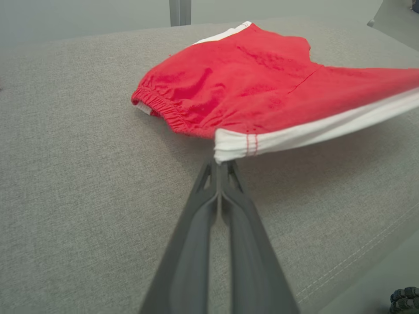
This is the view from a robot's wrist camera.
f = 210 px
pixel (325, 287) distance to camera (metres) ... 0.18
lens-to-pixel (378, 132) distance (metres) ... 0.27
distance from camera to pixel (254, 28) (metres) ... 0.39
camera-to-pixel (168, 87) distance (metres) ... 0.23
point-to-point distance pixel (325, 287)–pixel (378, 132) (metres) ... 0.21
